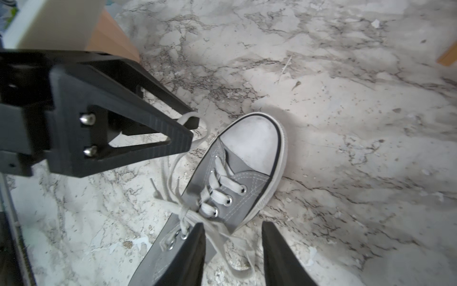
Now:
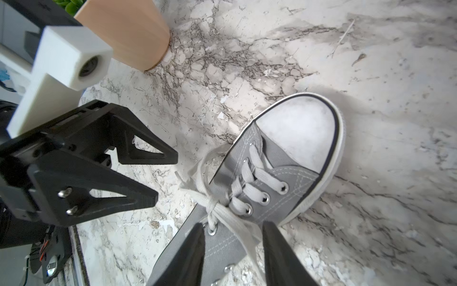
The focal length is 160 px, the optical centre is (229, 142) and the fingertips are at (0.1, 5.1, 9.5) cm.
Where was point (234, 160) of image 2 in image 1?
[203, 171]
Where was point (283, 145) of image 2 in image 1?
[241, 155]
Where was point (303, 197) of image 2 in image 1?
[259, 196]
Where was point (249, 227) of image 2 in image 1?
[216, 227]
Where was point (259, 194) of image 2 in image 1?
[223, 197]
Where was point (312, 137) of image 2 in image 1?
[262, 147]
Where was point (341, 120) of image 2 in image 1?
[282, 132]
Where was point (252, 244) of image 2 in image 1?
[221, 243]
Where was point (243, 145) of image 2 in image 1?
[210, 157]
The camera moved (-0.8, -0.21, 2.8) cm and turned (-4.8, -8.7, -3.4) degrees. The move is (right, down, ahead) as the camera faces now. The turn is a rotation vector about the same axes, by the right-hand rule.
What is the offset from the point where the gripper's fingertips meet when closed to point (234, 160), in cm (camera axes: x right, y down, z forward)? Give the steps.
Match in image 1: (203, 171)
Lens distortion: small
With the camera's turn undone = (203, 171) rotated by (4.8, 8.7, 3.4) degrees = (226, 156)
Parallax in x = 226 - 234 = -8 px, too small to triangulate
Depth by eye ~ 16.0 cm
Right of the camera = (x - centre x) * depth / focal length = (234 - 229) * 16.0 / 160 = 0.5 cm
Down from the camera = (y - centre y) * depth / focal length = (160 - 142) * 16.0 / 160 = 1.8 cm
From the fingertips = (right, down, depth) - fingertips = (0.5, 1.8, 16.0) - (0.1, 5.1, 9.5) = (0.4, -3.3, 6.5) cm
Would closing now pinch that exact spot? no
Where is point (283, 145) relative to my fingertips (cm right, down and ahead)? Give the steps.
Match in image 1: (241, 155)
Lens distortion: small
With the camera's turn undone = (241, 155) rotated by (4.8, 8.7, 3.4) degrees = (265, 143)
Parallax in x = 265 - 283 = -18 px
Pixels from centre = 265 - 229 = 36 px
Depth = (focal length * move right - pixels from centre * move ahead) / parallax = (160 * (-0.8) - 36 * 2.8) / (-18) = (-128 - 100.8) / (-18) = -228.8 / (-18) = 12.7 cm
Right of the camera = (x - centre x) * depth / focal length = (283 - 229) * 12.7 / 160 = 4.3 cm
Down from the camera = (y - centre y) * depth / focal length = (145 - 142) * 12.7 / 160 = 0.2 cm
From the fingertips = (right, down, depth) - fingertips = (4.3, 0.2, 12.7) - (0.1, 5.1, 9.5) = (4.2, -4.9, 3.2) cm
Would closing now pinch that exact spot? no
